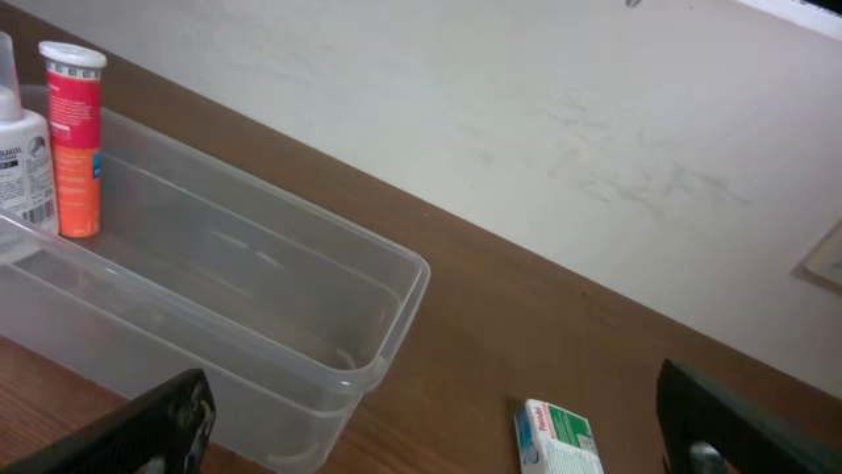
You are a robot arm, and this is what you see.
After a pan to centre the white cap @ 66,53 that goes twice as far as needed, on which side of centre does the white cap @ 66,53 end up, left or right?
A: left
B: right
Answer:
B
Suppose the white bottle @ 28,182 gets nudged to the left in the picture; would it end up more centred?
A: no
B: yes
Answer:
A
